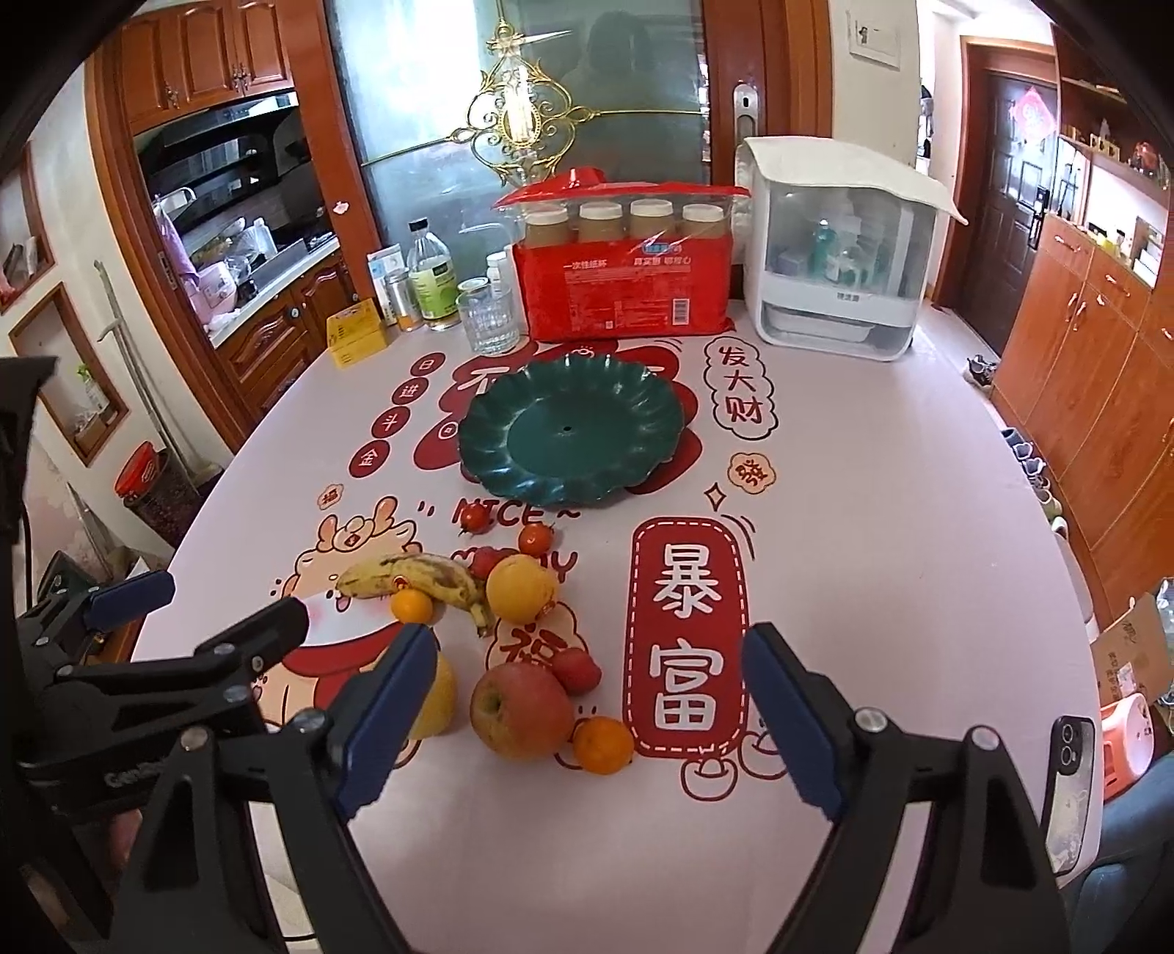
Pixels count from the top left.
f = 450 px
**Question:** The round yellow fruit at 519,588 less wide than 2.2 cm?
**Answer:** No.

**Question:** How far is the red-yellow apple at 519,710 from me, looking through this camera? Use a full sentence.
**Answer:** The red-yellow apple at 519,710 is at a depth of 24.8 cm.

